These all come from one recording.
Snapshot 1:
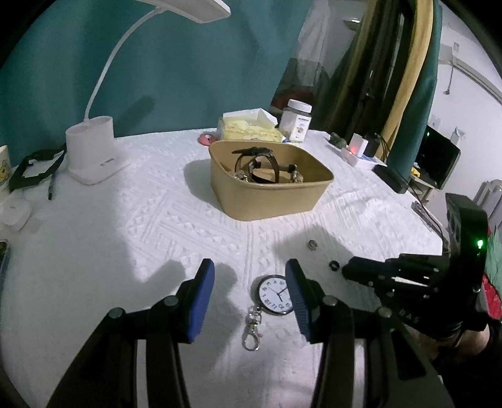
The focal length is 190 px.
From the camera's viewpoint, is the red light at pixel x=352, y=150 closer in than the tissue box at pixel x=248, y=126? No.
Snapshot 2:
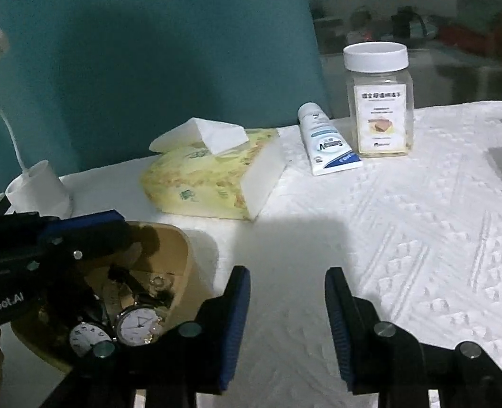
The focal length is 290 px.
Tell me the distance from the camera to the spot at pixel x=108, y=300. 206 millimeters.
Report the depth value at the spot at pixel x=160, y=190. 273 millimeters.
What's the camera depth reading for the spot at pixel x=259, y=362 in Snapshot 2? 159 millimeters.
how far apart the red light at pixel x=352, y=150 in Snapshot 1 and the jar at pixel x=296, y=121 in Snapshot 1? 188 millimeters.
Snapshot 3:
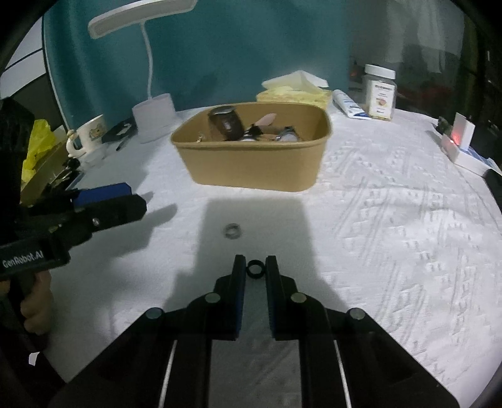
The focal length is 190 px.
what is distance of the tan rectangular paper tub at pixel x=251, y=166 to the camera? 169 millimeters.
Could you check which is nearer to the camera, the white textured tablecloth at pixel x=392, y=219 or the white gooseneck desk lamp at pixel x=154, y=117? The white textured tablecloth.
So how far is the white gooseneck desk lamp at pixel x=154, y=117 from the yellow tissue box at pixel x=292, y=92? 285 millimeters.
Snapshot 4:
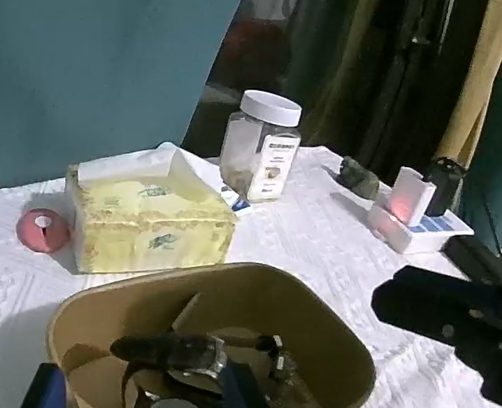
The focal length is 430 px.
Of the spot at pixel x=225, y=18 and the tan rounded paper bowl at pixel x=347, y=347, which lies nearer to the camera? The tan rounded paper bowl at pixel x=347, y=347.
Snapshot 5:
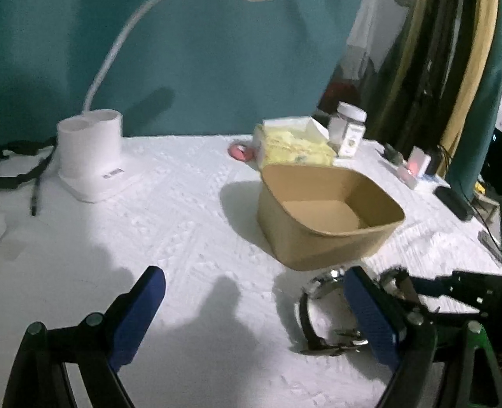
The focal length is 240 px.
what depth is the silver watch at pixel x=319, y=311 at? 184 millimeters.
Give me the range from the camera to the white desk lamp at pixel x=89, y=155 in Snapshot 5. 227 millimeters.
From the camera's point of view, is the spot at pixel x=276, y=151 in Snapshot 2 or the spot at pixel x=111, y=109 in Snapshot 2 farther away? The spot at pixel x=111, y=109 in Snapshot 2.
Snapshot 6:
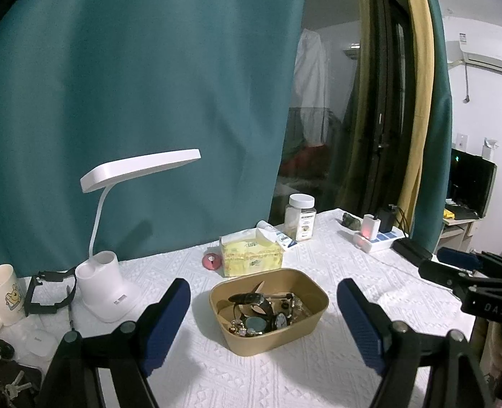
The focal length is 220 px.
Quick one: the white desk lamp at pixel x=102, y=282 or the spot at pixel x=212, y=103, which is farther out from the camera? The spot at pixel x=212, y=103.
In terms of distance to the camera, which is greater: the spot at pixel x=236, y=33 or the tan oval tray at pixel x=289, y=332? The spot at pixel x=236, y=33.
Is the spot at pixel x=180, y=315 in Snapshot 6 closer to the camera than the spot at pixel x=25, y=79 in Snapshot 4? Yes.
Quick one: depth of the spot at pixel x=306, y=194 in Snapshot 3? 177 millimeters.
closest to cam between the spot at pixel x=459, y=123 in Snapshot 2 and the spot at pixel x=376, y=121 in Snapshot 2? The spot at pixel x=376, y=121 in Snapshot 2.
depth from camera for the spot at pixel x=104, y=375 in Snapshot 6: 176 millimeters.
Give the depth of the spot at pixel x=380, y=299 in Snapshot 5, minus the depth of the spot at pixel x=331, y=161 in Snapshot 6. -1399 millimeters.
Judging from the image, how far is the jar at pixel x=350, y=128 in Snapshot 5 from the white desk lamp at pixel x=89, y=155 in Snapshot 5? 466 millimeters.
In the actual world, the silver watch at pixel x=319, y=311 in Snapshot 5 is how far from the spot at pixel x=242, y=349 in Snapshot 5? 76 millimeters.
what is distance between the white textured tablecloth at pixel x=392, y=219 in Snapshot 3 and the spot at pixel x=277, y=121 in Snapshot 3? 183 millimeters.
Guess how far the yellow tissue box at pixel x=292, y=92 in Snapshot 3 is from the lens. 269 millimeters.
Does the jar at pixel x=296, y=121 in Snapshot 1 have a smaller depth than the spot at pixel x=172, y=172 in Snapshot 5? No.
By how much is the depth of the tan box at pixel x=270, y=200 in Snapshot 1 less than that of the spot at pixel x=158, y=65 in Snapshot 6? 94 millimeters.
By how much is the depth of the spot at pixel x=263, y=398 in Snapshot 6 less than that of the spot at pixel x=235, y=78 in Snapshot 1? 168 millimeters.
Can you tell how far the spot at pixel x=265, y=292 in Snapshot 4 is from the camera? 281 millimeters.
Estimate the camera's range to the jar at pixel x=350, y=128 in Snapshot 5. 453 millimeters.
